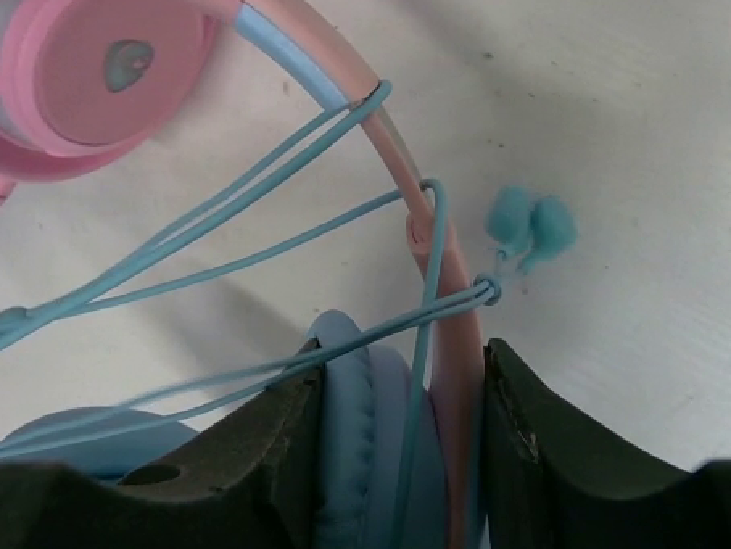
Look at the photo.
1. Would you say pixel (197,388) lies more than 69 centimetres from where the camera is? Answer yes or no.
No.
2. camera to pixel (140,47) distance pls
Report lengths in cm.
17.2
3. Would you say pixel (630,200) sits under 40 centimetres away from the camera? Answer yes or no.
Yes.
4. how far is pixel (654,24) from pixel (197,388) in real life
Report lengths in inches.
8.9
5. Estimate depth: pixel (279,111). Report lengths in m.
0.225
